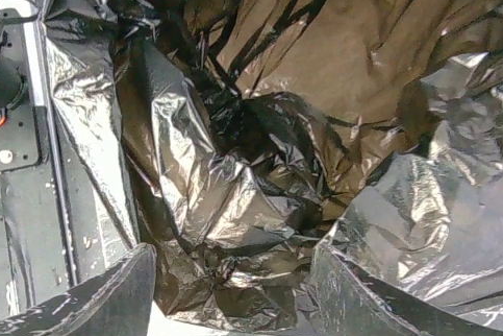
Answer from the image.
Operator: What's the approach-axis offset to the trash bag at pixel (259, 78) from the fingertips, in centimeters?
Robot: 24.4 cm
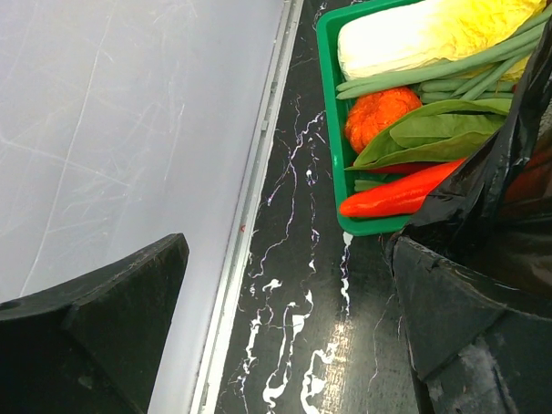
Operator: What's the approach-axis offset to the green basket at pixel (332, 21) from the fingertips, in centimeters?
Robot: 31.4 cm
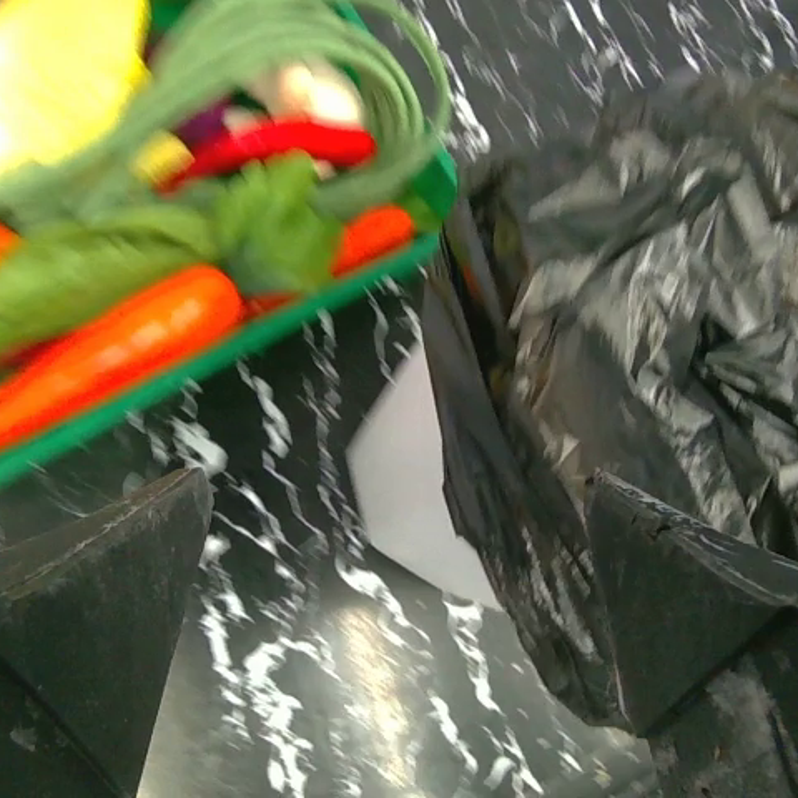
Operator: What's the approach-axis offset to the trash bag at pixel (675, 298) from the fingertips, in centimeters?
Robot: 8.2 cm
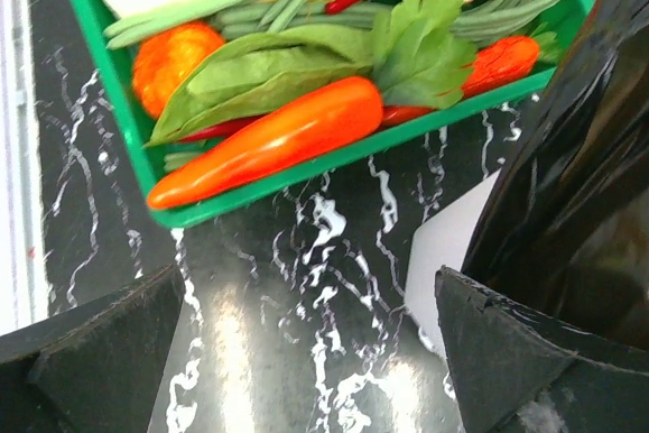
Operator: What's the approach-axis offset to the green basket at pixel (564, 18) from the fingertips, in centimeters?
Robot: 27.3 cm
